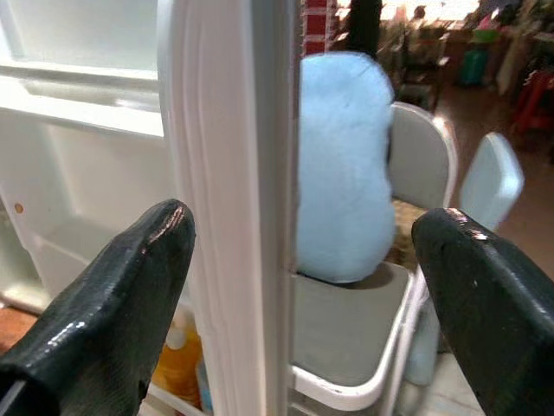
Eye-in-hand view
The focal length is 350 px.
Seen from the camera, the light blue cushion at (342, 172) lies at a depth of 64.5 cm.
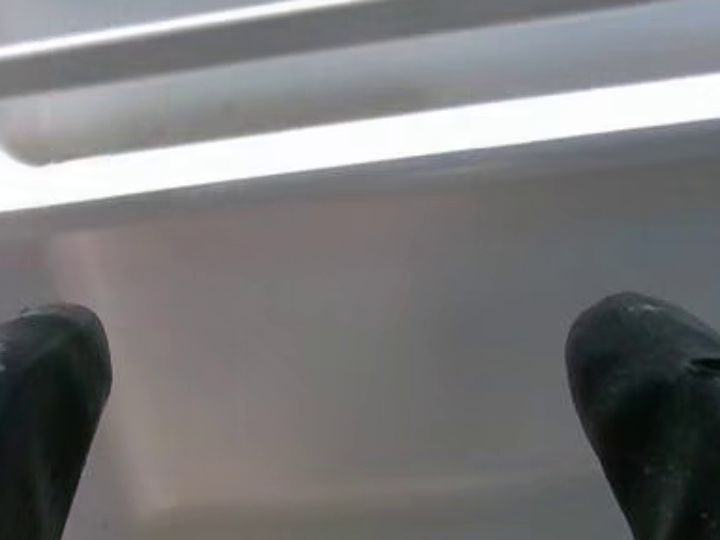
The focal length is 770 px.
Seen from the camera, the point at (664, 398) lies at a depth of 8.0 cm.
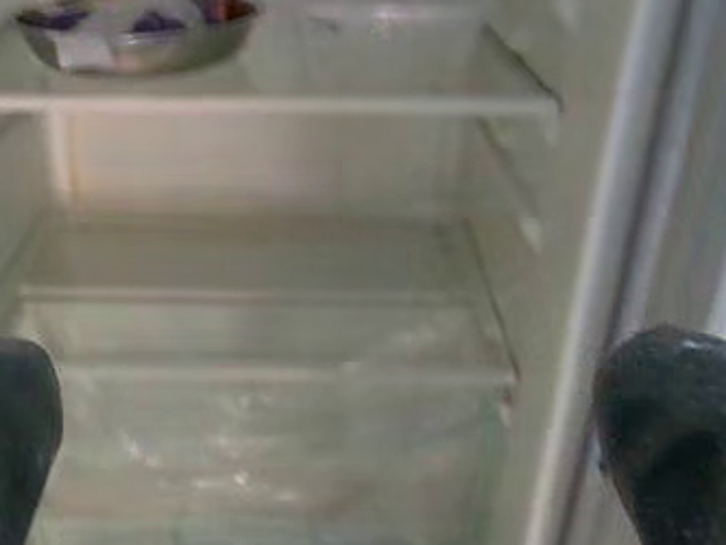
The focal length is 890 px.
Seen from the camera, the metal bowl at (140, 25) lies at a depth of 51.3 cm.
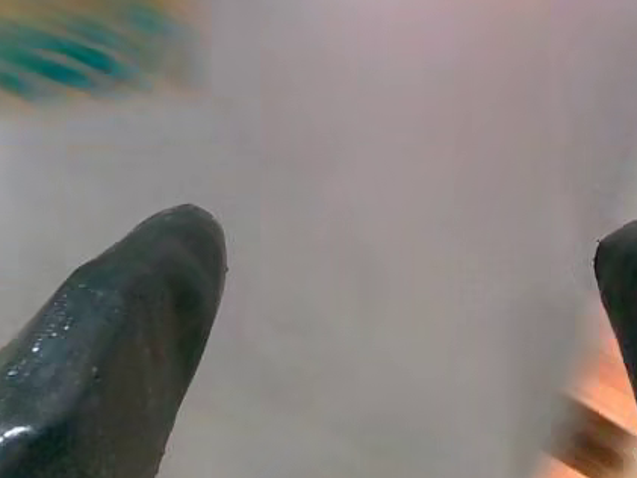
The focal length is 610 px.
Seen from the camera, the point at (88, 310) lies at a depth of 6.7 cm.
